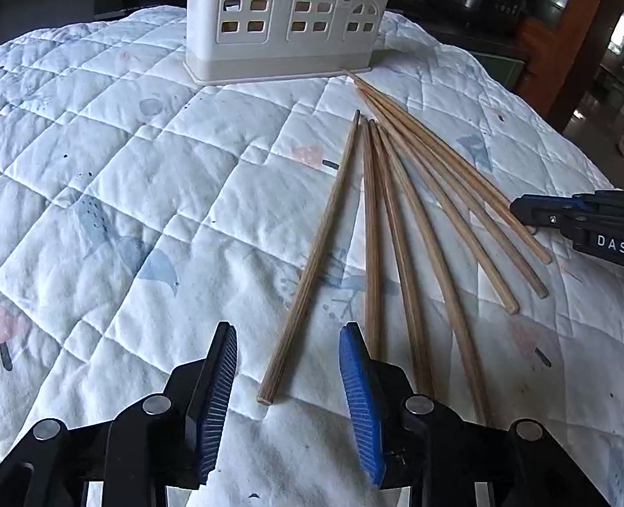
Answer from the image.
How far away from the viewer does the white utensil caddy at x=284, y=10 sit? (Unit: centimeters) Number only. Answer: 26.4
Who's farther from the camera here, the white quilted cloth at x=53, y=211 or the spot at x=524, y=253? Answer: spot at x=524, y=253
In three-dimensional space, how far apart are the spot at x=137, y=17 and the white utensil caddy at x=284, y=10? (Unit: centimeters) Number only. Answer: 26.2
